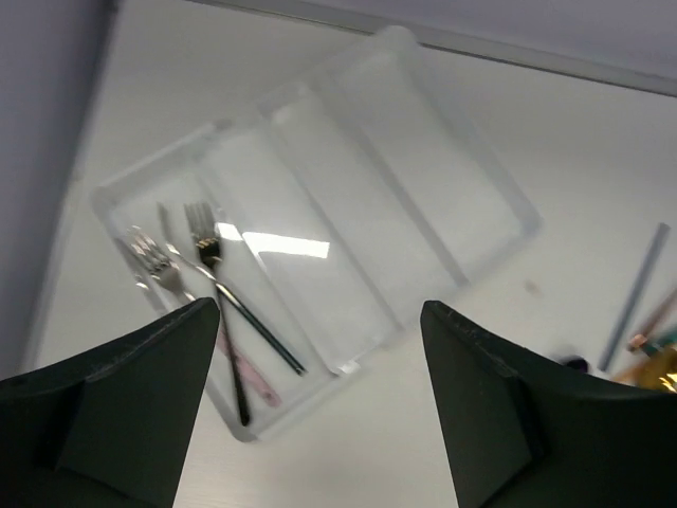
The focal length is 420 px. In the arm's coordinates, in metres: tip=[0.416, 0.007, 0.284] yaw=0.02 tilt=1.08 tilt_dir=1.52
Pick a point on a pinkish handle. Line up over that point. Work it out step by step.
Pinkish handle: at (250, 375)
Spot straight below the gripper: (293, 327)
Error right in the picture ≈ -0.040 m
Error up in the picture ≈ -0.045 m
Picture right, in the arm's axes = (cos(yaw), sin(yaw)) = (cos(0.02), sin(0.02)) = (1.000, 0.020)
Picture up, in the arm's axes = (-sin(yaw), cos(yaw)) = (-0.020, 1.000)
Move = error right × picture right + error up × picture up = -0.040 × (1.000, 0.020) + (-0.045) × (-0.020, 1.000) = (-0.039, -0.046) m
Goal = tip + move = (0.416, 0.007) + (-0.039, -0.046) = (0.377, -0.039) m
Length of the move = √((-0.039)² + (-0.046)²) = 0.060 m
Already lined up (within 0.02 m)? 0.060 ≥ 0.02, so no
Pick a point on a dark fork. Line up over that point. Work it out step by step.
Dark fork: at (198, 214)
Spot straight below the gripper: (293, 327)
Error right in the picture ≈ -0.098 m
Error up in the picture ≈ 0.110 m
Picture right, in the arm's axes = (cos(yaw), sin(yaw)) = (cos(0.02), sin(0.02)) = (1.000, 0.020)
Picture up, in the arm's axes = (-sin(yaw), cos(yaw)) = (-0.020, 1.000)
Move = error right × picture right + error up × picture up = -0.098 × (1.000, 0.020) + 0.110 × (-0.020, 1.000) = (-0.100, 0.108) m
Goal = tip + move = (0.416, 0.007) + (-0.100, 0.108) = (0.316, 0.115) m
Length of the move = √((-0.100)² + 0.108²) = 0.147 m
Already lined up (within 0.02 m)? 0.147 ≥ 0.02, so no
